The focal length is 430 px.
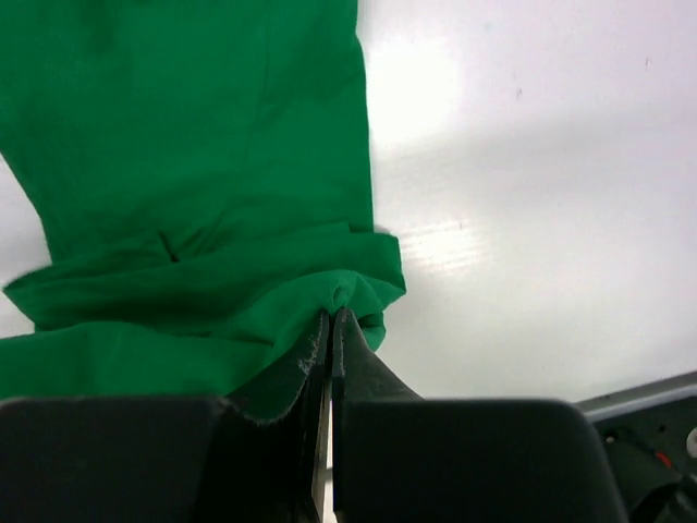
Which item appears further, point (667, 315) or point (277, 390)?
point (667, 315)

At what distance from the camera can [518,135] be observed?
279mm

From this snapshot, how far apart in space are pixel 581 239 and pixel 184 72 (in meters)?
0.28

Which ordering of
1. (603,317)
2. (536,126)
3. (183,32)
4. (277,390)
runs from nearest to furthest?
(277,390)
(183,32)
(536,126)
(603,317)

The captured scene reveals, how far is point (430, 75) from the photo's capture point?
263mm

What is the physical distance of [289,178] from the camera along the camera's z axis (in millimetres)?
258

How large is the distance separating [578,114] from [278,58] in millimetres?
196

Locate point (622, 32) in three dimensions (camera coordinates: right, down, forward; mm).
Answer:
(174, -149, 273)

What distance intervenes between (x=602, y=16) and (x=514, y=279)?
0.18 meters

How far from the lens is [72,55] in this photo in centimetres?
23.1

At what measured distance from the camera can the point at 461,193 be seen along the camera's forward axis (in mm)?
283

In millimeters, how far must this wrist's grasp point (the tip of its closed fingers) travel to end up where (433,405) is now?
116

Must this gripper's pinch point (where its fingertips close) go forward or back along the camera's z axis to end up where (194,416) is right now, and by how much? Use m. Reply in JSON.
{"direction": "back", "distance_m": 0.116}

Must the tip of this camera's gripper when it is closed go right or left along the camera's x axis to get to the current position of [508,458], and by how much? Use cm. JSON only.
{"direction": "right", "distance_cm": 1.7}

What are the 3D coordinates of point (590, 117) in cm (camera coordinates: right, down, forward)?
(15.9, -9.8, 28.3)

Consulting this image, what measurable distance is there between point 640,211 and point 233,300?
288mm

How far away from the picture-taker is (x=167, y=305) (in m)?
0.26

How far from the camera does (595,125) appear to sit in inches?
11.22

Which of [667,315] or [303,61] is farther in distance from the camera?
[667,315]

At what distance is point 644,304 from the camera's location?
0.32 metres

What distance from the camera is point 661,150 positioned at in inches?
11.66

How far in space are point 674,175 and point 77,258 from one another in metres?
0.40

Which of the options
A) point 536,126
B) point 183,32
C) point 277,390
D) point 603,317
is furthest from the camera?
point 603,317

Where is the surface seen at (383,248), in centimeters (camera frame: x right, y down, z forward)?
(2.1, -1.0, 27.4)

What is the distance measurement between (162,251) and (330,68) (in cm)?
14.6

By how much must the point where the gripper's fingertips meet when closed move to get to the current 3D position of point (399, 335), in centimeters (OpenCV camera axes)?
(3.9, 3.0, 15.3)
